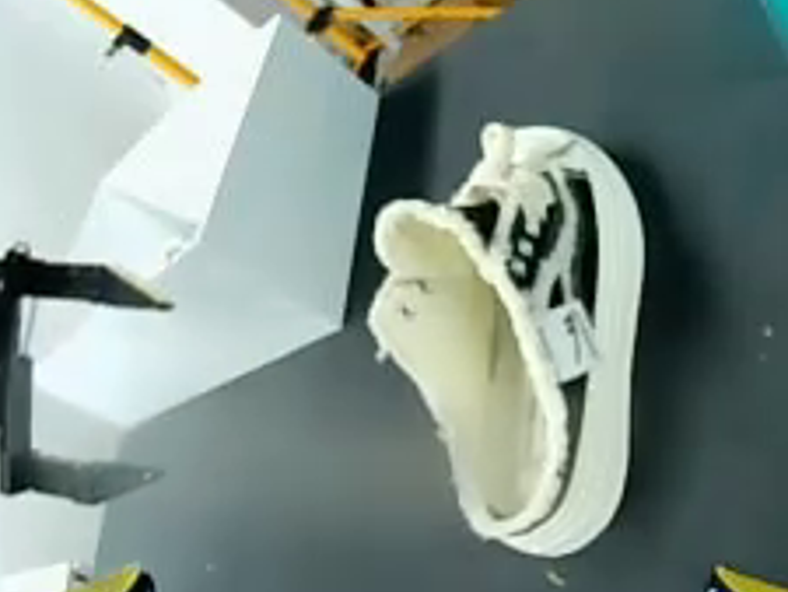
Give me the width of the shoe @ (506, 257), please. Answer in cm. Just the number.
13.0

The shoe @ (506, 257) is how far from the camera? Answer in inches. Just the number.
13.7

